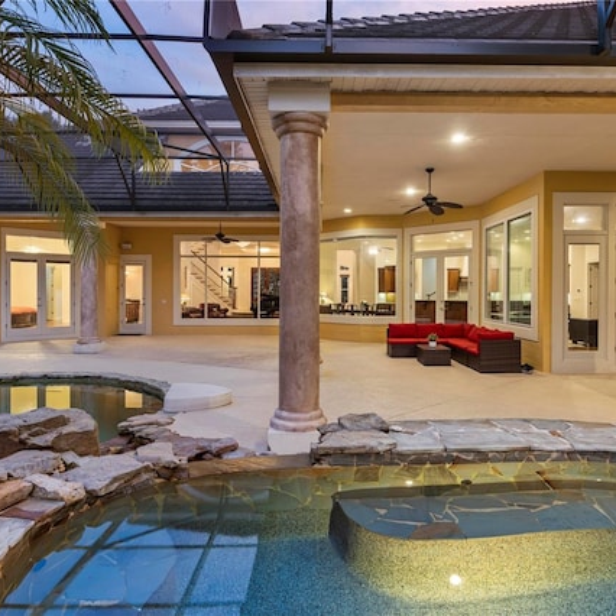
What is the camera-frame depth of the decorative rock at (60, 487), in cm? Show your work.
Edge pixels: (26, 479), (86, 493)
Actual size across the view ≈ 40.8 cm
Apparent size = √((86 − 26)² + (493 − 479)²) = 62 px
Focal length ≈ 480 px
Depth = focal length × actual size / apparent size = 480 × 40.8 / 62 = 315.9 cm
